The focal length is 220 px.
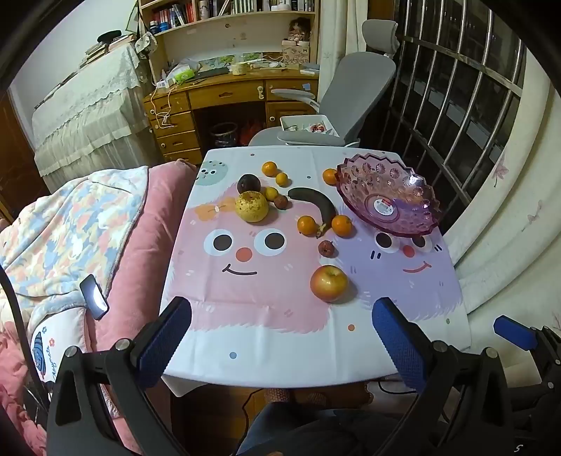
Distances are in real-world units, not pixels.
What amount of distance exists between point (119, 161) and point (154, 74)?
2.400 feet

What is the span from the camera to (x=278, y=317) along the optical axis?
367mm

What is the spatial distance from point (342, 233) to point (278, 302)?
0.194 meters

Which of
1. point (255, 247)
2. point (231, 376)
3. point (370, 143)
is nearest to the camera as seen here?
point (231, 376)

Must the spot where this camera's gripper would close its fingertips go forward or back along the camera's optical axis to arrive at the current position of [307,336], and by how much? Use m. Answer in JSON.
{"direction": "forward", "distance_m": 0.216}

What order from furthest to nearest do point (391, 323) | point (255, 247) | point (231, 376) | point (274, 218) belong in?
point (274, 218) → point (255, 247) → point (231, 376) → point (391, 323)

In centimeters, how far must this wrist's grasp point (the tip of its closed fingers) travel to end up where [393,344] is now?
7.4

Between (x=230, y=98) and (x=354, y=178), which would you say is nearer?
(x=354, y=178)

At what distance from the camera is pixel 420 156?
0.666 meters

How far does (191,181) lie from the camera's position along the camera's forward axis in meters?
0.891

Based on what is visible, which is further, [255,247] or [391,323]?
[255,247]

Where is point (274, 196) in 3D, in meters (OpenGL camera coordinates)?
(-0.011, 0.098, -0.503)

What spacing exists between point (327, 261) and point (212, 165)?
17.66 inches

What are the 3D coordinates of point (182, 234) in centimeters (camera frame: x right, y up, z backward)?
(-22.8, 0.9, -47.5)

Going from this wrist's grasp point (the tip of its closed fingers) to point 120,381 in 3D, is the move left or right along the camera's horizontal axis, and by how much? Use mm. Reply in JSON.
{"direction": "left", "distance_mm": 54}

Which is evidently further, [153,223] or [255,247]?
[153,223]

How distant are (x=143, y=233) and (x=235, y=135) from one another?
49.65 inches

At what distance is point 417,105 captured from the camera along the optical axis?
60.5cm

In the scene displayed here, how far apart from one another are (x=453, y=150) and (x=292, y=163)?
1.778ft

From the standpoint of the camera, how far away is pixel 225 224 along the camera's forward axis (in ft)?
1.596

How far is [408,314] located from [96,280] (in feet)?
2.896

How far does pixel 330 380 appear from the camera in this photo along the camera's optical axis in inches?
11.79

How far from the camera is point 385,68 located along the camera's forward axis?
50.5 cm

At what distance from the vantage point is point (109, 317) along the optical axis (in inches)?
18.70

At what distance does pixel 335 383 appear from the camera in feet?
0.973

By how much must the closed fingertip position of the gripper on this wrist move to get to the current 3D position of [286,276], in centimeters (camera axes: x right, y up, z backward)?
(1.4, -3.9, -28.1)

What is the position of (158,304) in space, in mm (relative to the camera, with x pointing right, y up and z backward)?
(-386, -213, -593)
